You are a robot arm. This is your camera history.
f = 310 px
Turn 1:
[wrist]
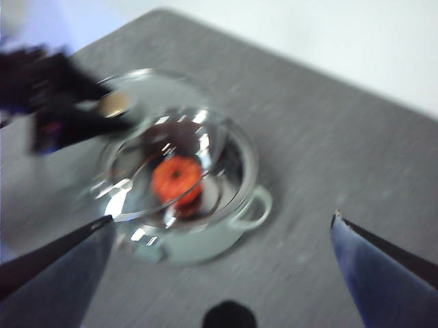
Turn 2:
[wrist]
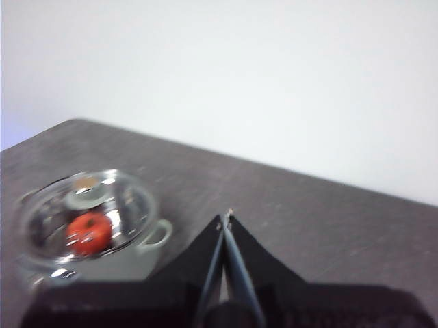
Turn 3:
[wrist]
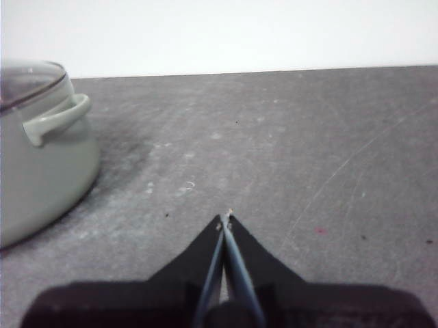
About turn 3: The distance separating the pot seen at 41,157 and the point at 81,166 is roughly 5cm.
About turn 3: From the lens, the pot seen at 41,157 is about 29cm away.
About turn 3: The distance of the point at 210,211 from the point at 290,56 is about 51cm.
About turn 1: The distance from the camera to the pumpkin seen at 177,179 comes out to 48cm.
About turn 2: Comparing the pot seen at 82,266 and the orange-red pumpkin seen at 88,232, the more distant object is the orange-red pumpkin.
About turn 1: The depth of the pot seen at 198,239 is 41cm.
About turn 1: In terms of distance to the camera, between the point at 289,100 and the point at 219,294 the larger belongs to the point at 289,100.
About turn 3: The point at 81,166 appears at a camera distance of 34cm.
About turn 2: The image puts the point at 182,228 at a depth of 73cm.
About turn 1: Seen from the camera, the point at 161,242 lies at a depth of 41cm.
